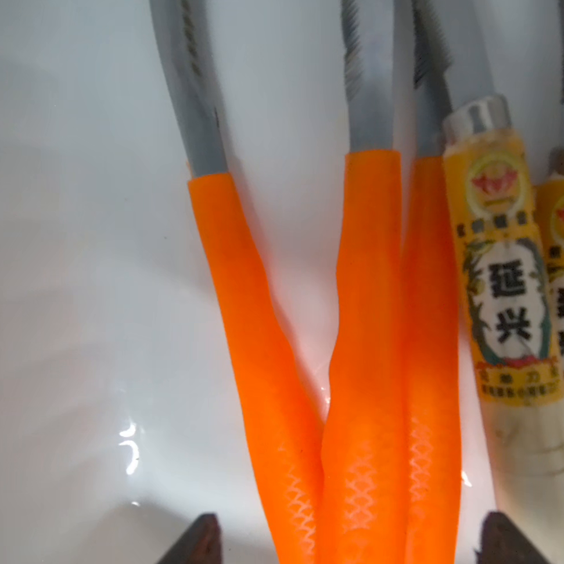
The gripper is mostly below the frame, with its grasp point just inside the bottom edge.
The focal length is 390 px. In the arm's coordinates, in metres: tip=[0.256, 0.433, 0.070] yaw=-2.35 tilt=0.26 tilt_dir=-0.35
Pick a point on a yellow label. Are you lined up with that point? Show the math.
Yellow label: pixel (491, 196)
Where the gripper would land: (353, 460)
Gap right in the picture ≈ 0.035 m
Gap up in the picture ≈ 0.077 m
Picture right, in the arm's axes = (cos(yaw), sin(yaw)) = (cos(-2.35), sin(-2.35)) = (-0.703, -0.711)
Picture up, in the arm's axes = (-sin(yaw), cos(yaw)) = (0.711, -0.703)
Move = gap right × picture right + gap up × picture up = 0.035 × (-0.703, -0.711) + 0.077 × (0.711, -0.703) = (0.030, -0.079) m
Goal = tip + move = (0.256, 0.433) + (0.030, -0.079) = (0.286, 0.354) m
Length of the move = √(0.030² + (-0.079)²) = 0.085 m
Lined up (within 0.02 m)? 0.085 ≥ 0.02, so no
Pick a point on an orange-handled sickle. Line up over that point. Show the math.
Orange-handled sickle: pixel (277, 409)
Where the gripper would land: (353, 460)
Gap right in the picture ≈ -0.027 m
Gap up in the picture ≈ 0.011 m
Picture right, in the arm's axes = (cos(yaw), sin(yaw)) = (cos(-2.35), sin(-2.35)) = (-0.703, -0.711)
Picture up, in the arm's axes = (-sin(yaw), cos(yaw)) = (0.711, -0.703)
Move = gap right × picture right + gap up × picture up = -0.027 × (-0.703, -0.711) + 0.011 × (0.711, -0.703) = (0.027, 0.011) m
Goal = tip + move = (0.256, 0.433) + (0.027, 0.011) = (0.283, 0.444) m
Length of the move = √(0.027² + 0.011²) = 0.029 m
Lined up already (within 0.02 m)? 0.029 ≥ 0.02, so no
